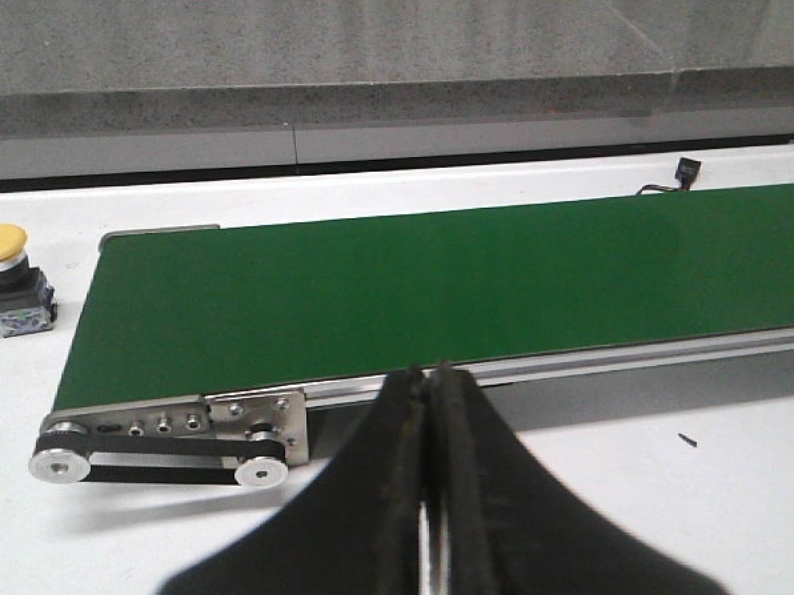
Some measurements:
Query: Would cropping away the left half of the photo leave the yellow button at (x=13, y=236) in it?
Result: no
Query: Suppose the image is cut in two down the middle and only the left piece is saved. Is the yellow button at (x=13, y=236) in the saved piece?
Result: yes
